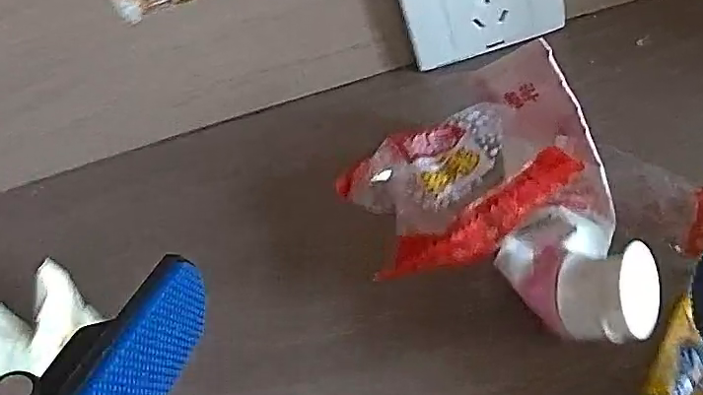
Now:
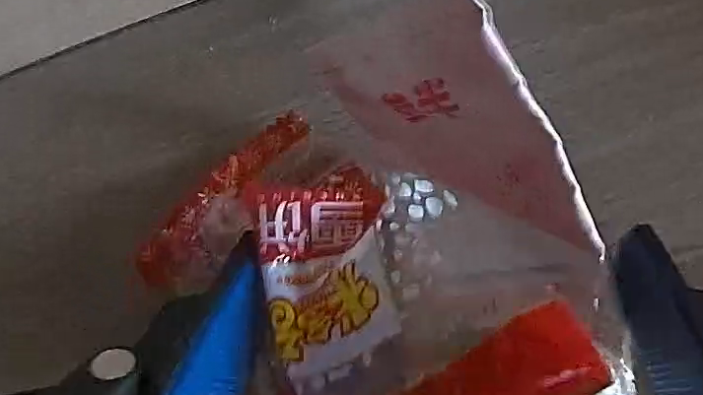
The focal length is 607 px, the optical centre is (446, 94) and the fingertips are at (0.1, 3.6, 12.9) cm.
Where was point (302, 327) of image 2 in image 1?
[441, 178]
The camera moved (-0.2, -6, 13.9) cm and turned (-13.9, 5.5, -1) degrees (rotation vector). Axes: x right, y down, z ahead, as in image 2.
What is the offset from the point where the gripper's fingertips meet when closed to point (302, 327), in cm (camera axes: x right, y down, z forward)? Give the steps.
Match in image 1: (441, 178)
Lens distortion: large, but it mostly cancels out here
With the camera's turn undone = (441, 178) rotated by (13.9, -5.5, 1) degrees = (382, 29)
Shift in y = 29 − 327 = -298 px
Pixels from centre = 29 − 94 = -65 px
Depth = (focal length × move down − pixels from centre × move ahead) ÷ shift = (607 × (-6) − (-65) × 13.9) ÷ (-298) = (-3642 − (-903.5)) ÷ (-298) = -2738.5 ÷ (-298) = 9.2 cm
Right of the camera ≈ -2.4 cm
Down from the camera ≈ 3.8 cm
From the fingertips = (right, down, depth) − fingertips = (-2.4, 3.8, 9.2) − (0.1, 3.6, 12.9) = (-2.5, 0.2, -3.7) cm
Between the fingers? maybe
